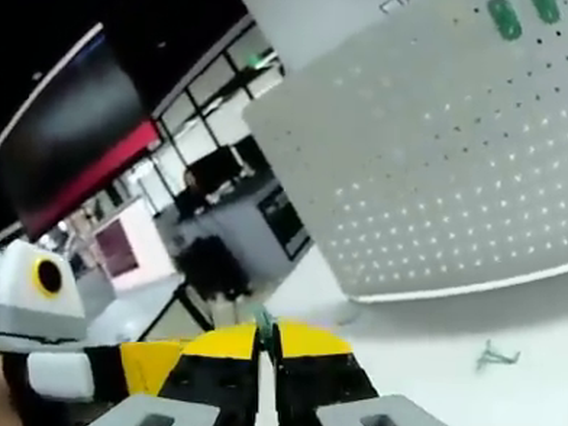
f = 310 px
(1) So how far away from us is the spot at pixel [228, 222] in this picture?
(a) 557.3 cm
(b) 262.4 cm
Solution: b
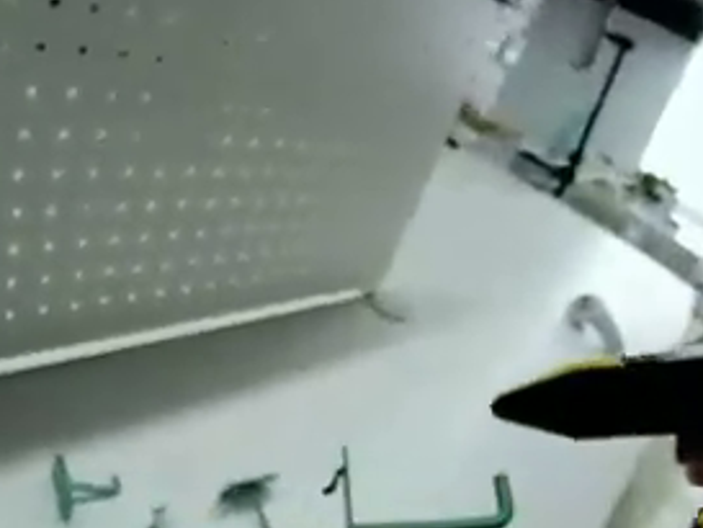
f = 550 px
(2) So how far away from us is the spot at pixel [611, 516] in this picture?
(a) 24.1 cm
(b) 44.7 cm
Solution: b
